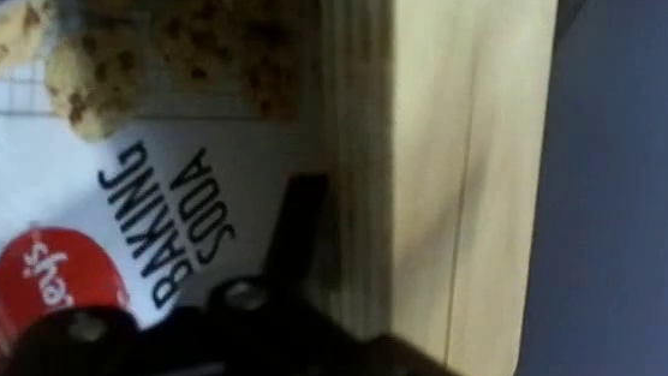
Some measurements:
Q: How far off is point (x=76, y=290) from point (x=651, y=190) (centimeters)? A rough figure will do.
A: 31
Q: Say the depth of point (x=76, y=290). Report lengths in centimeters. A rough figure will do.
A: 16
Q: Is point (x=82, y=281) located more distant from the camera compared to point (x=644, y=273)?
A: No.
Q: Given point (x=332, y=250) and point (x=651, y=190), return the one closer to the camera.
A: point (x=332, y=250)
